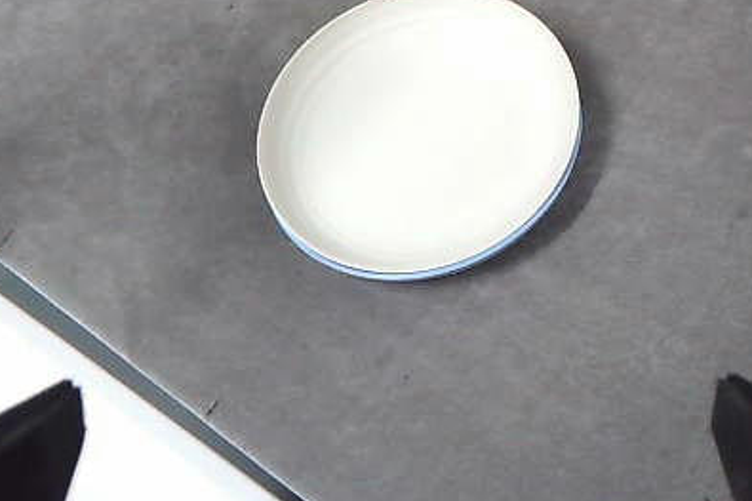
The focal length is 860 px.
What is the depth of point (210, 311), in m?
0.529
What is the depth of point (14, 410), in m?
0.111
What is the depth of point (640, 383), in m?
0.438
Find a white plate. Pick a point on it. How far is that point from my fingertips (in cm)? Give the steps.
Where the fingertips would meet: pixel (405, 405), depth ≈ 12.3 cm
White plate: pixel (417, 136), depth ≈ 54.3 cm
Forward = object depth − fingertip depth = 54.3 − 12.3 = 42.0 cm
Right of the fingertips ≈ 1.1 cm
Down from the fingertips ≈ -7.0 cm
Distance = √(forward² + right² + down²) = √(42.0² + 1.1² + (-7.0)²) = 42.6 cm
